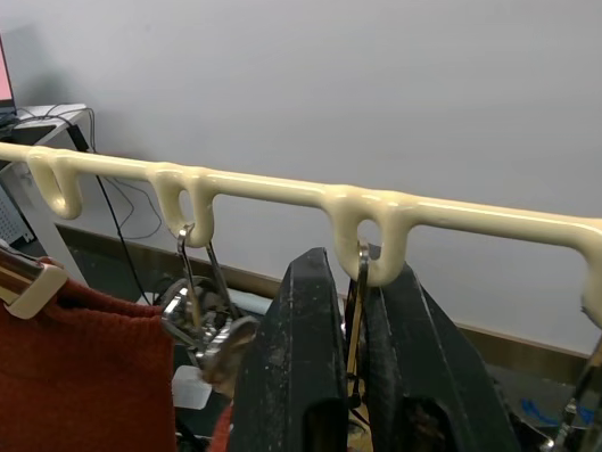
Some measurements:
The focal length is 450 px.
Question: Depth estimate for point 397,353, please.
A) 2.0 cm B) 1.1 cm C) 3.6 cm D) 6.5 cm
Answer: D)

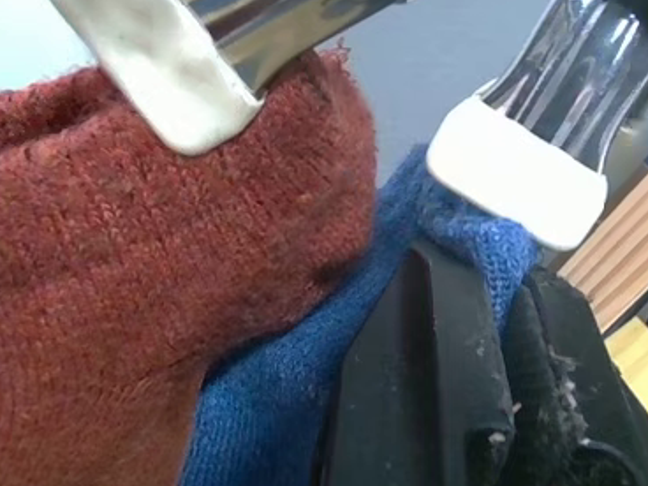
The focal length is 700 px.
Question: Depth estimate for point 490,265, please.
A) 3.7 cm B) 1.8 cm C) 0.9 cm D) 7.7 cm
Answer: D)

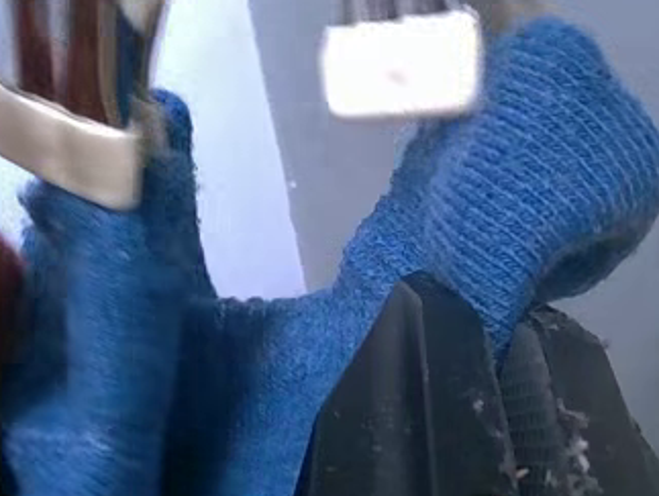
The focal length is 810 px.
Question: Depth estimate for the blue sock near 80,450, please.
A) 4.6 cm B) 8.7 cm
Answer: B)

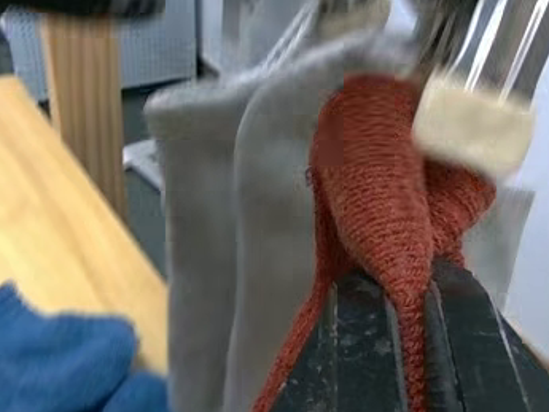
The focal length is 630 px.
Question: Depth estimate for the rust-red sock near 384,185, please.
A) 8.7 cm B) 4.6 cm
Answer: A)

